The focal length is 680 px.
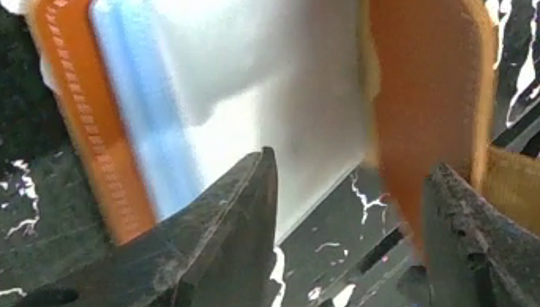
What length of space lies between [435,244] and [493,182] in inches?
2.54

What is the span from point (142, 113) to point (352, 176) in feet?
0.345

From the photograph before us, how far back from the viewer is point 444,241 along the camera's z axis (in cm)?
10.4

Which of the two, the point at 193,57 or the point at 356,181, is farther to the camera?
the point at 356,181

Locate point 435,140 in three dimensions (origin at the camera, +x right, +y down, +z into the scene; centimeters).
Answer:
(4.4, -0.4, 17.7)

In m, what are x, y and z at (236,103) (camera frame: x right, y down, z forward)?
(-0.008, -0.013, 0.178)

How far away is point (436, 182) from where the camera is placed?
122 mm

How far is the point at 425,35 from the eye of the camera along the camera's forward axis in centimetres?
16.4

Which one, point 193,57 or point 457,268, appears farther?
point 193,57

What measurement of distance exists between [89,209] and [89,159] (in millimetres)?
17

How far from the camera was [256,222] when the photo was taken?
122 mm

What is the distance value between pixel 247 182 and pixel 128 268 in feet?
0.125

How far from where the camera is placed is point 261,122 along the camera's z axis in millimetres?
189

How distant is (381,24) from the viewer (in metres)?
0.180

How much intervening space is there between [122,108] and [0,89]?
2.6cm

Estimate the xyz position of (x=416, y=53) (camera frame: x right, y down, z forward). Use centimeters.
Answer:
(3.7, -2.5, 17.0)

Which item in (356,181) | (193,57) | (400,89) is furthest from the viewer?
(356,181)

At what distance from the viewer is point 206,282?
85 millimetres

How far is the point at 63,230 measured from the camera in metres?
0.174

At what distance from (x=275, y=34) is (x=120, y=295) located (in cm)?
10.9

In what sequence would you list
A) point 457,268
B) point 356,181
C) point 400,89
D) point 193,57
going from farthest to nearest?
point 356,181 → point 400,89 → point 193,57 → point 457,268

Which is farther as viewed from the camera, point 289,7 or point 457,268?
point 289,7

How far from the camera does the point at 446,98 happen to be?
0.544 feet
